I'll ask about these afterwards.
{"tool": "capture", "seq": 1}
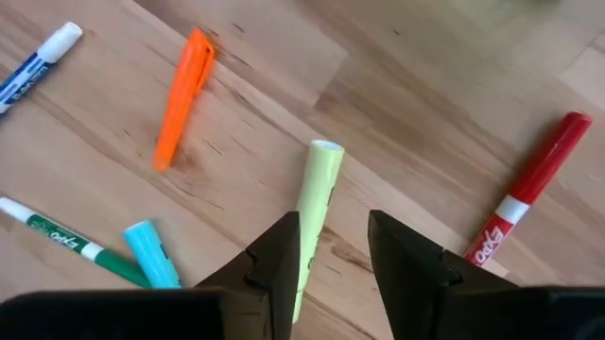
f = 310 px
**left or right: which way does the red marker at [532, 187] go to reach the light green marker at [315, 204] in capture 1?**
left

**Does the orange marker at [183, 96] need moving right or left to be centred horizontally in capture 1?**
right

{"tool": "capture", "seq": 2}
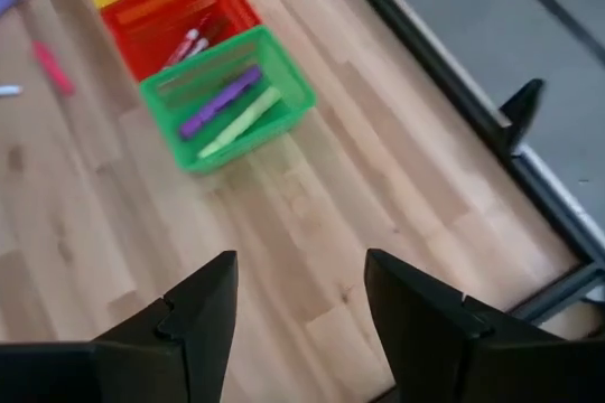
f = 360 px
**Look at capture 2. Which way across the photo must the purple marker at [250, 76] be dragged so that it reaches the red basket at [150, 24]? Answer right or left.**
left

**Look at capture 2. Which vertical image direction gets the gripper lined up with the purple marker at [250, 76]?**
up

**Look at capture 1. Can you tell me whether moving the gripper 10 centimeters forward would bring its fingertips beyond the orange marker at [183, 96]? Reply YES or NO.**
YES

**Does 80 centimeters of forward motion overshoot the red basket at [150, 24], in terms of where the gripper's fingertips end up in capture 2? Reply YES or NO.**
YES

